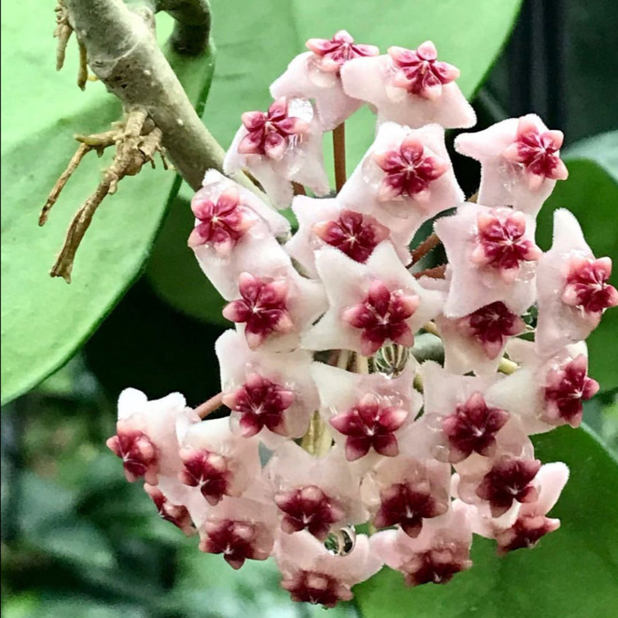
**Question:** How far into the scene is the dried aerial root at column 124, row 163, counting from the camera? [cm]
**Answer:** 15.4 cm

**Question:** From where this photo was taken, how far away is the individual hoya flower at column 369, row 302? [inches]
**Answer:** 5.6 in

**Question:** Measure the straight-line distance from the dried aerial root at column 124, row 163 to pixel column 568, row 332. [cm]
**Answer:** 5.4 cm

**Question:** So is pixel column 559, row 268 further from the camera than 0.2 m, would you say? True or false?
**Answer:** False

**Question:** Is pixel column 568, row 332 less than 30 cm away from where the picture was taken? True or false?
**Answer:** True

